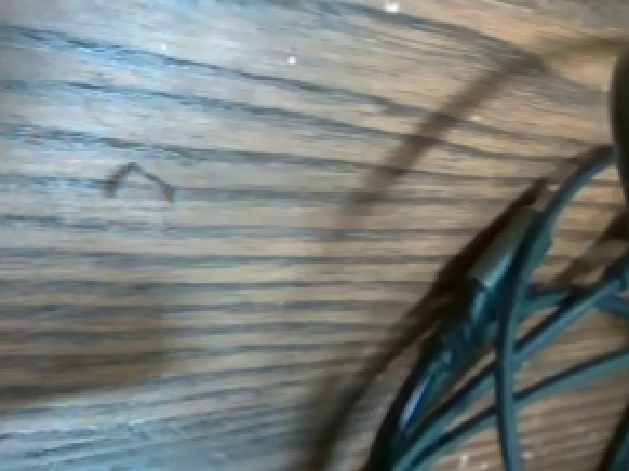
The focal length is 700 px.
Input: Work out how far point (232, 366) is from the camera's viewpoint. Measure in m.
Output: 0.120 metres
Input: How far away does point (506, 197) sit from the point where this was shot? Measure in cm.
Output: 13.6 centimetres
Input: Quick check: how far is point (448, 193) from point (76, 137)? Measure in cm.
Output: 6.3 centimetres
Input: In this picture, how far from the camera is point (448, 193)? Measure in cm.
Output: 13.0 centimetres
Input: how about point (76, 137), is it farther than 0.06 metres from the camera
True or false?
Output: true
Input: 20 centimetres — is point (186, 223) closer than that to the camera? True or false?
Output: true
